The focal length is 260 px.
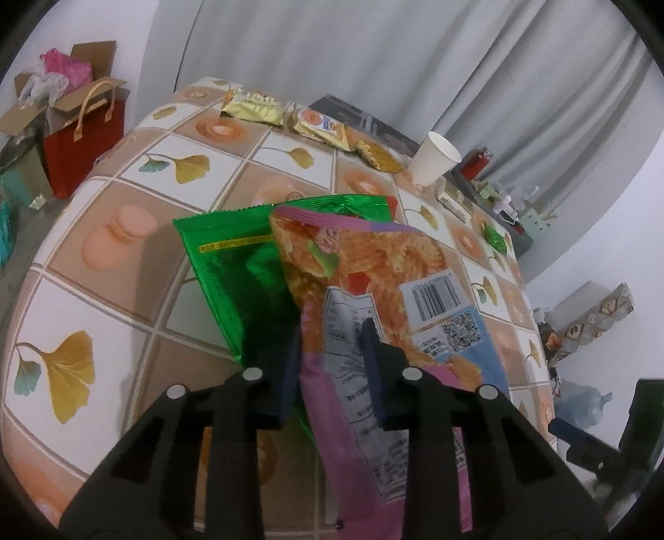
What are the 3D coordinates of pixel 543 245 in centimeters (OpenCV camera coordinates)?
(118.9, -11.1, 108.5)

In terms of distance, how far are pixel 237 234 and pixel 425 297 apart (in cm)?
12.1

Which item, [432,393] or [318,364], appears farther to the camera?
[318,364]

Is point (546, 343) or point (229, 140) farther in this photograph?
point (546, 343)

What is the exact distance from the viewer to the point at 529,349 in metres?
0.287

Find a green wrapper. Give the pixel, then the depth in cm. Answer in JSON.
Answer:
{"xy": [233, 266], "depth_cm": 11.2}

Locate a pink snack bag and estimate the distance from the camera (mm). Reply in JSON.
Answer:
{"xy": [374, 299], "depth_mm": 144}

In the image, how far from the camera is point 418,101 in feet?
2.689

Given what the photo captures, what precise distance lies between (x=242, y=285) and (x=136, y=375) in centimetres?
7.7

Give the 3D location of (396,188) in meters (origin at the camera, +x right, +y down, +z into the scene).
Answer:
(0.094, -0.113, 0.360)

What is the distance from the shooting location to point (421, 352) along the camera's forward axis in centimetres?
13.9

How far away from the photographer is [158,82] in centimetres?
62.7

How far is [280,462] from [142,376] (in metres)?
0.083

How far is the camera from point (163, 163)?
0.180 m

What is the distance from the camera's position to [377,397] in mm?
72

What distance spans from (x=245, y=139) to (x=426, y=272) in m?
0.244

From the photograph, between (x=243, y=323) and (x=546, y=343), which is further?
(x=546, y=343)

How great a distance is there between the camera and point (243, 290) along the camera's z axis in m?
0.111

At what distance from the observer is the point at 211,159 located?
21.3cm
